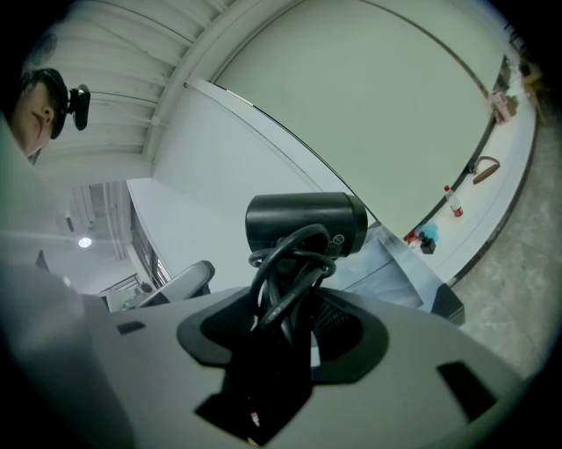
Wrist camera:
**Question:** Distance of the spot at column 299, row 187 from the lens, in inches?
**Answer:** 26.0 in

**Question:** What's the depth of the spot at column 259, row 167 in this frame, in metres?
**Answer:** 0.708 m

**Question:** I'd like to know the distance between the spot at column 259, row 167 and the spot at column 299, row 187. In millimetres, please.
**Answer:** 253 mm

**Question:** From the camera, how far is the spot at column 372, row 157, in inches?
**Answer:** 25.1 in

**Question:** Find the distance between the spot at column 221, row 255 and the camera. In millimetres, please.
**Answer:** 990 mm

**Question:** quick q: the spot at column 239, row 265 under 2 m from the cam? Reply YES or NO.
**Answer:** YES

